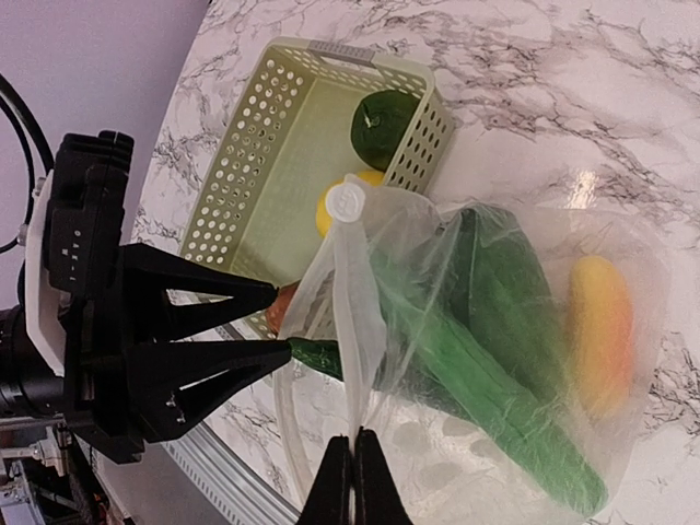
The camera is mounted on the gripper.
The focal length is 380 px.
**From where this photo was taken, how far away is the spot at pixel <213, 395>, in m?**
~0.172 m.

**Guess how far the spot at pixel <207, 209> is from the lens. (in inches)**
~16.1 in.

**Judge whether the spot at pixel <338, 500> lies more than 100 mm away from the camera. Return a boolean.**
False

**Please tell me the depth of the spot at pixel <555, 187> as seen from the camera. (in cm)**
~27.2 cm.

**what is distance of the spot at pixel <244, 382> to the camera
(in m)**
~0.176 m.

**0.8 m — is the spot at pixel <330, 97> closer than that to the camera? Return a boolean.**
True

